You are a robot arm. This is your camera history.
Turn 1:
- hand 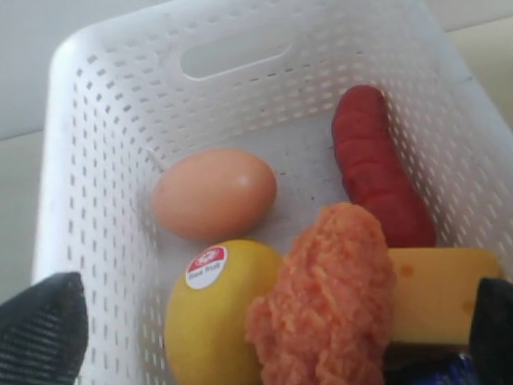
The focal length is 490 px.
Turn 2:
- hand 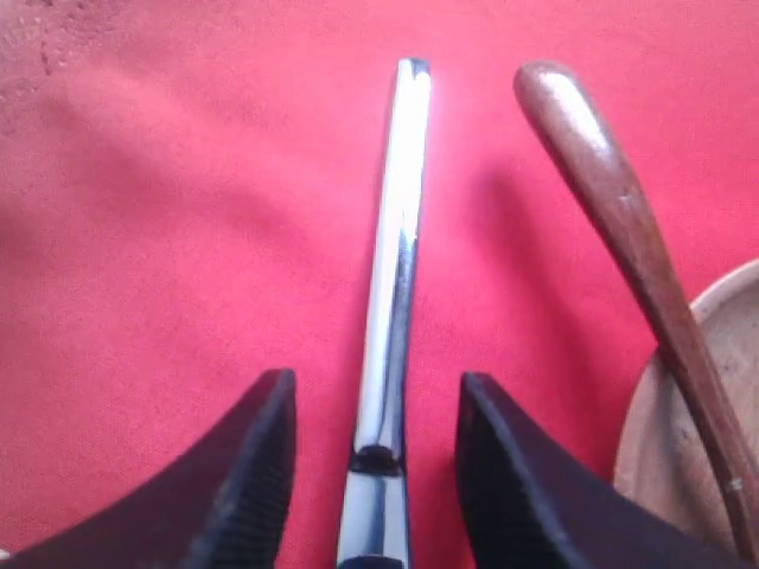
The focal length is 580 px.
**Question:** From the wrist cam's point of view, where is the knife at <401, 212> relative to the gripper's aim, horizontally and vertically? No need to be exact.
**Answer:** In the wrist camera view, aligning the jaws with the knife at <401, 212> takes a move of 0 centimeters right and 3 centimeters up.

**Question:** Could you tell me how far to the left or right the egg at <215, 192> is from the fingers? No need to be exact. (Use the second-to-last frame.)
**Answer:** For the fingers to line up with the egg at <215, 192>, the hand should shift 3 centimeters left.

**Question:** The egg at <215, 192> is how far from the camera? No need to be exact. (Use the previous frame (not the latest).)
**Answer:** As far as I can tell, the egg at <215, 192> is 22 centimeters from the camera.

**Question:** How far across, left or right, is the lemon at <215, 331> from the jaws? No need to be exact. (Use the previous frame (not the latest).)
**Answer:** Laterally, the lemon at <215, 331> lies away from the gripper tips by 2 centimeters left.

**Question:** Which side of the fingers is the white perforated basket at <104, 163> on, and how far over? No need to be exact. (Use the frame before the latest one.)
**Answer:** The side offset from the fingertips to the white perforated basket at <104, 163> works out to 8 centimeters left.

